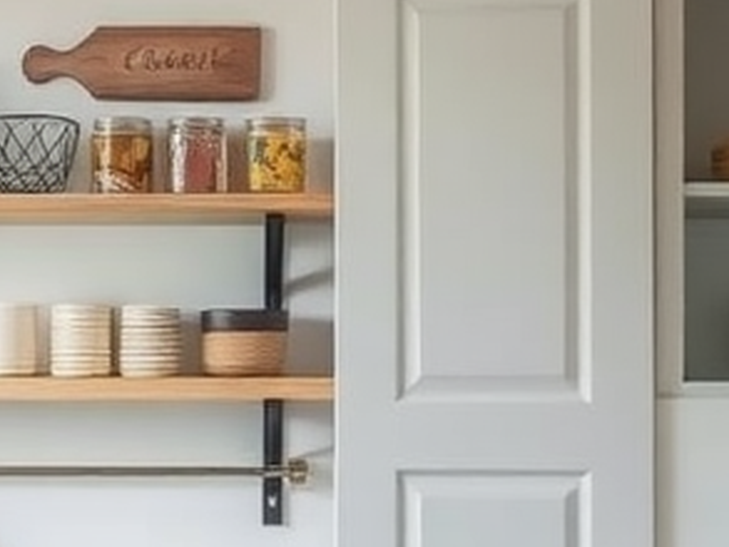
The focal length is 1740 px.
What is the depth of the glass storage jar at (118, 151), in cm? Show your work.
Edges: (121, 116), (121, 196)
Physical span ≈ 11.9 cm
Apparent span = 196 - 116 = 80 px
Depth = focal length × physical span / apparent span = 1740 × 11.9 / 80 = 258.8 cm
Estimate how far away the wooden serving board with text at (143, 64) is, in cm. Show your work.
Edges: (21, 64), (264, 64)
Physical span ≈ 37.3 cm
Apparent span = 264 - 21 = 243 px
Depth = focal length × physical span / apparent span = 1740 × 37.3 / 243 = 267.1 cm
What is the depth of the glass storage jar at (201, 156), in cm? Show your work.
Edges: (197, 116), (197, 196)
Physical span ≈ 12.0 cm
Apparent span = 196 - 116 = 80 px
Depth = focal length × physical span / apparent span = 1740 × 12.0 / 80 = 261.0 cm
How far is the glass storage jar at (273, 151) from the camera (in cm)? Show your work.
Edges: (276, 116), (276, 195)
Physical span ≈ 11.7 cm
Apparent span = 195 - 116 = 79 px
Depth = focal length × physical span / apparent span = 1740 × 11.7 / 79 = 257.7 cm
